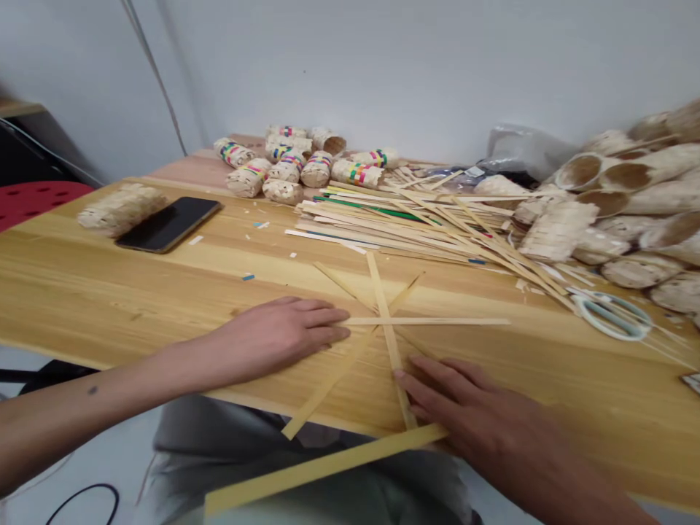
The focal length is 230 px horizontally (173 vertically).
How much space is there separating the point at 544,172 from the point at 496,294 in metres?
0.45

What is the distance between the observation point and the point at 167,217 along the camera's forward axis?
0.40 metres

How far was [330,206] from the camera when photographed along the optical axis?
0.42 m

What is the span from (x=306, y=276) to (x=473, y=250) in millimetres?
267

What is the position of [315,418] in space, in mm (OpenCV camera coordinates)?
(-32, 187, 206)

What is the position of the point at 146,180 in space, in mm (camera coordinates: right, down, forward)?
(-417, -224, 455)

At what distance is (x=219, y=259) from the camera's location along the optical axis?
0.33 metres

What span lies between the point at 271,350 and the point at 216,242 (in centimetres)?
25.9

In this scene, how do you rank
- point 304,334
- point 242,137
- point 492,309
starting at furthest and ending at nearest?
point 242,137
point 492,309
point 304,334

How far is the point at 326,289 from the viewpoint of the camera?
0.31 metres

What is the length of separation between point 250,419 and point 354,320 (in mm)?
282

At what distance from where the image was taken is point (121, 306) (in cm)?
26.0

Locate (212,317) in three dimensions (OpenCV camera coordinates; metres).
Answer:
(-0.161, 0.085, 0.262)

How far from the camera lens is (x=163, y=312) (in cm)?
26.0

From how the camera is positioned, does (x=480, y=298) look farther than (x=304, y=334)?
Yes

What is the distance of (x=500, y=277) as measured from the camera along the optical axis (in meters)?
0.36

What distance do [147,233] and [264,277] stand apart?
25.4 cm

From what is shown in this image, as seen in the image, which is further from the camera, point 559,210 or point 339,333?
point 559,210

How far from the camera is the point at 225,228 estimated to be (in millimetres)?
378

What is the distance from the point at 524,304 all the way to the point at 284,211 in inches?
17.07

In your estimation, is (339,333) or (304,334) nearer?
(304,334)

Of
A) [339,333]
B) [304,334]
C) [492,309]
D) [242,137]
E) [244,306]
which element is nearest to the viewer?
[304,334]

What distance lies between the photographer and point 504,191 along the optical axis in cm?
47.2
